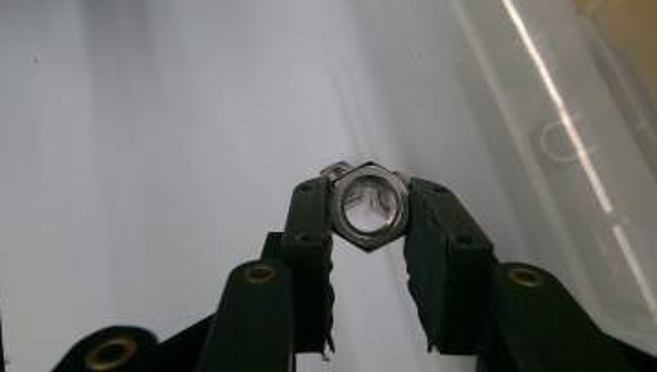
Depth of point (x=604, y=133) from the viewer?
roughly 19.3cm
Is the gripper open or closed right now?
It's partly open, with its fingertips closed around a metal nut.
For this photo, is point (x=197, y=151) or point (x=438, y=323) closer to the camera?
point (x=438, y=323)
What distance is point (x=470, y=166) from the camera at?
roughly 19.7cm
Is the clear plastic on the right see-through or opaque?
It's see-through.
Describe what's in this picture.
A black two-fingered gripper has a silver hex nut between its fingertips above a plain pale surface, with more metal just behind the nut and clear plastic along the right side.
Depth-wise, which is further back, point (x=656, y=157) or the nut at (x=368, y=242)?
point (x=656, y=157)
